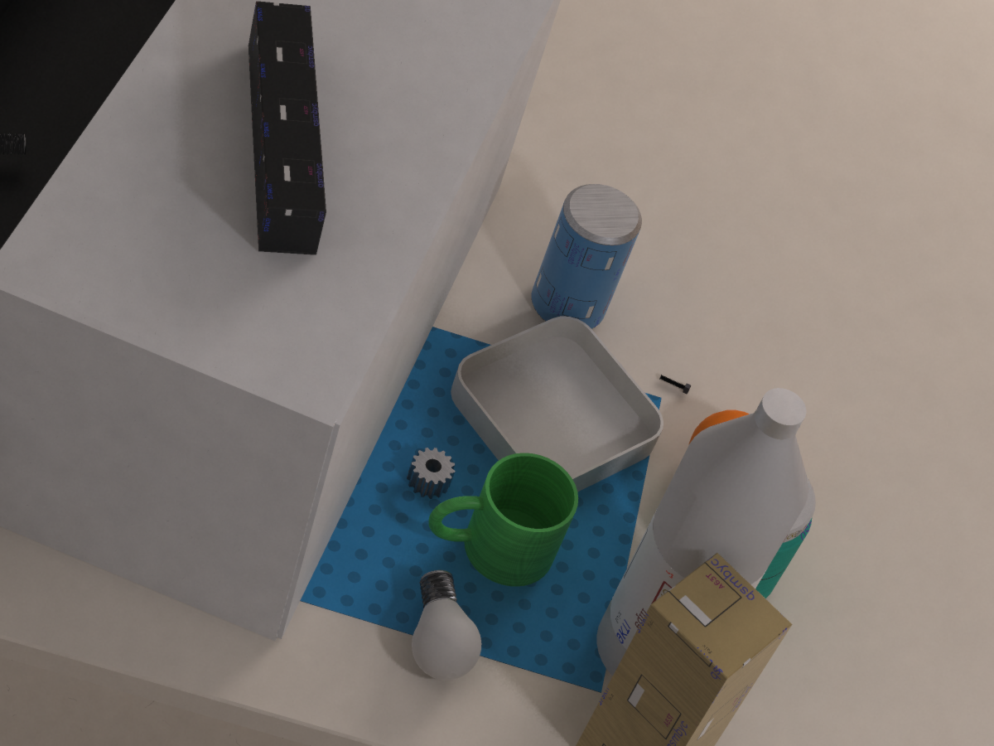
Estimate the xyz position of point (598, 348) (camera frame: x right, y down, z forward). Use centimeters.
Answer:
(8.5, -2.0, 172.9)

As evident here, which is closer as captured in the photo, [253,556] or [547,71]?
[253,556]

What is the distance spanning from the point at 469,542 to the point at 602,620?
118 millimetres

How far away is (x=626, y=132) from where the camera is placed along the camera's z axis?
75.88 inches

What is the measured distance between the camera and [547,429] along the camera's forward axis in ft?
5.537

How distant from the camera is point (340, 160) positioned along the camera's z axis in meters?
1.453

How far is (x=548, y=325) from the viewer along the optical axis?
5.672 ft

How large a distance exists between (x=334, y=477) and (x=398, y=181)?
21.3 centimetres

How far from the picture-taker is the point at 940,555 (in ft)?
5.586

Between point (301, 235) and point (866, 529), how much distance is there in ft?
1.917

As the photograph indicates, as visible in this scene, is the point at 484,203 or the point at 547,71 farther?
the point at 547,71

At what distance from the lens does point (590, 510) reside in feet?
5.418

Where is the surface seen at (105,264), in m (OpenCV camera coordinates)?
(-0.255, -0.070, 1.350)

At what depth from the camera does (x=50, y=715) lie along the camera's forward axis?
8.030 ft

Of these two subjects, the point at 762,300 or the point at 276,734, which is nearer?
the point at 276,734

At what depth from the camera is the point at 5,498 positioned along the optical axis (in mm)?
1494

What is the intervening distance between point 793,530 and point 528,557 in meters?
0.199

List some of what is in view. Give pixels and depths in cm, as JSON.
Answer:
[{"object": "bolt", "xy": [676, 384], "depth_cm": 174.6}, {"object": "bottle", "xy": [716, 512], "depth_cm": 138.0}]
